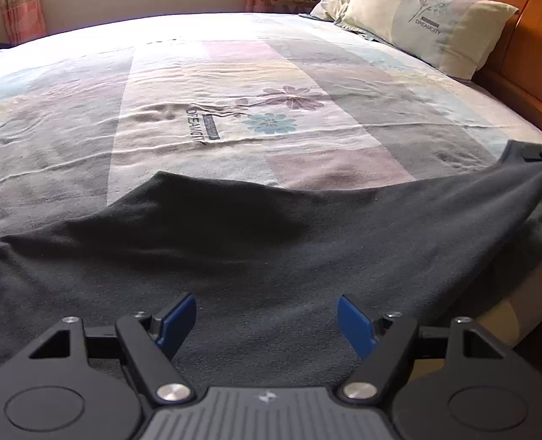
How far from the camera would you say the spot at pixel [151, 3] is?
184.7 cm.
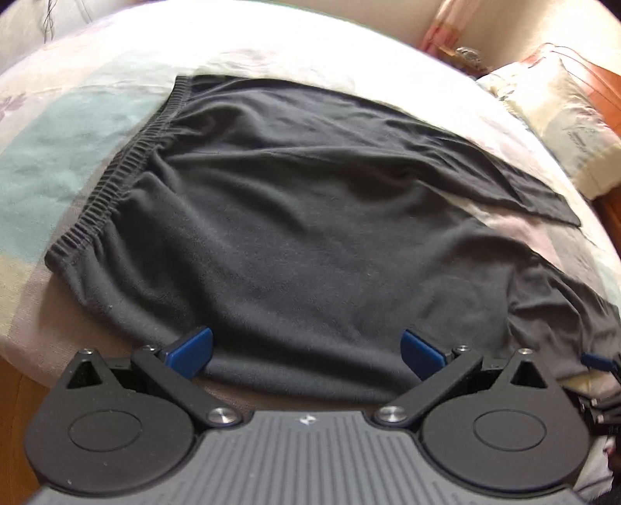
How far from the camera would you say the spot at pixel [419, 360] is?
11.6 cm.
